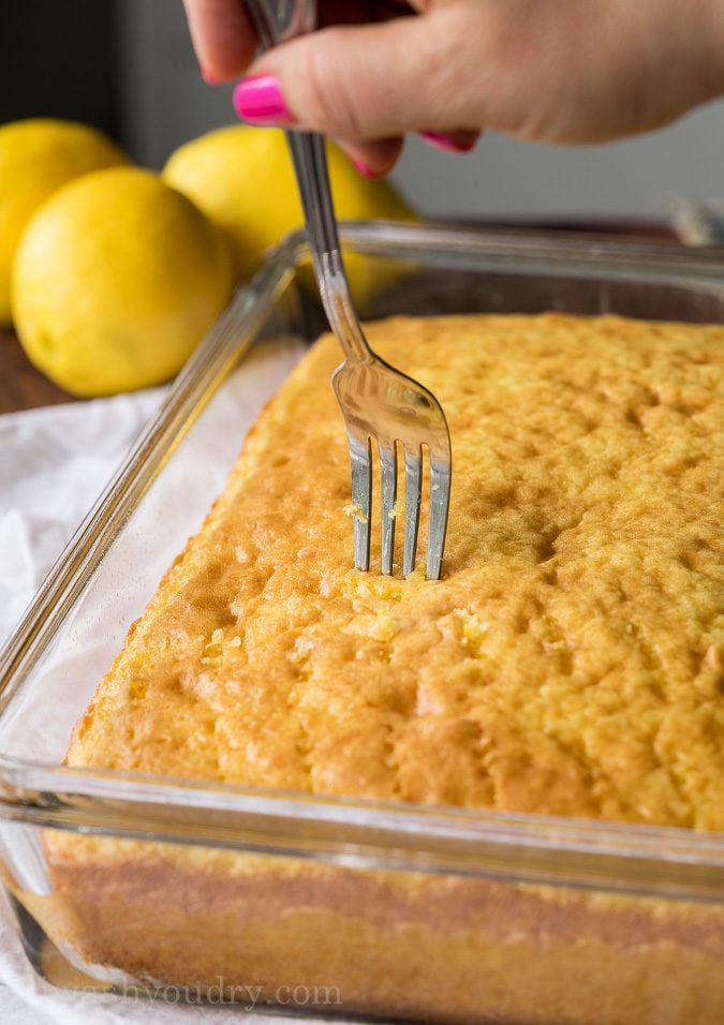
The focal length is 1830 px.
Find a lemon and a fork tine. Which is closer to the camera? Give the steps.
Lemon: pixel (269, 189), depth ~ 58.0 cm
Fork tine: pixel (388, 503), depth ~ 40.4 cm
Compare the depths: 40.4 < 58.0
Answer: fork tine
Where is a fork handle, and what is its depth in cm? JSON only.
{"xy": [325, 241], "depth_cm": 42.1}
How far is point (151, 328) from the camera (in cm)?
53.6
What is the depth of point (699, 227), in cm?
61.6
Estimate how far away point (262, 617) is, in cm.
39.4
